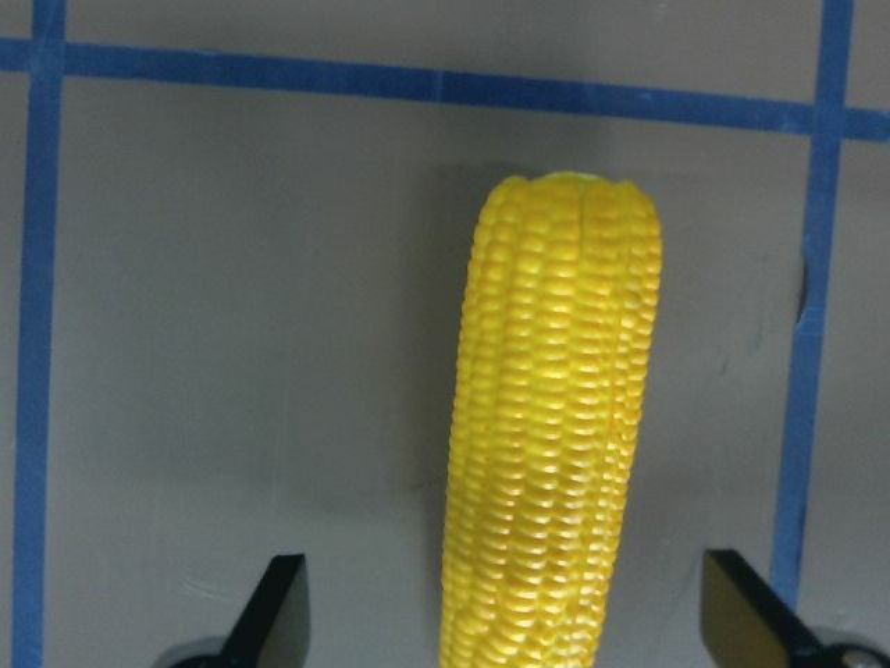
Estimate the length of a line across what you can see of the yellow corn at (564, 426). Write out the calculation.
Real span: about 4.7 cm
Edges: (454, 414), (636, 435)
Span in pixels = sqrt((636 - 454)^2 + (435 - 414)^2) = 183 px
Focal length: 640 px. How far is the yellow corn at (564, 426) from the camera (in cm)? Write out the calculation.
Distance from the camera = focal length * real span / span in pixels = 640 * 4.7 / 183 = 16.4 cm
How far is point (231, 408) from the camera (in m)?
0.197
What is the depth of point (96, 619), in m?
0.199
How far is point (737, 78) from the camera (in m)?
0.197
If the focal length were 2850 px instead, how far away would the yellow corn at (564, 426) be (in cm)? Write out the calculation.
Distance from the camera = focal length * real span / span in pixels = 2850 * 4.7 / 183 = 73.2 cm
